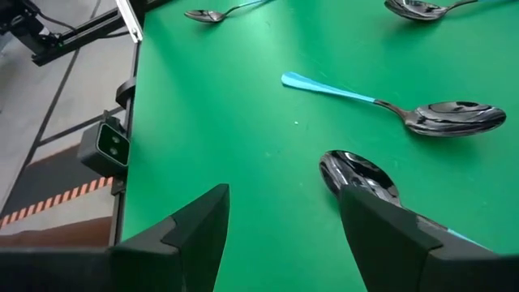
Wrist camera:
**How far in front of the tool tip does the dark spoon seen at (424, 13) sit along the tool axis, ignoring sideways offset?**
21.8cm from the fingertips.

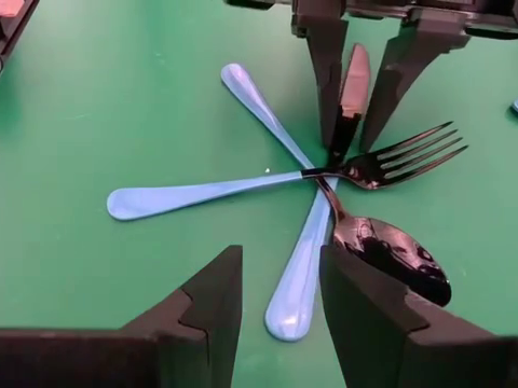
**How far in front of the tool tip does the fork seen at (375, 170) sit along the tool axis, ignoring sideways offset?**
11.0cm from the fingertips.

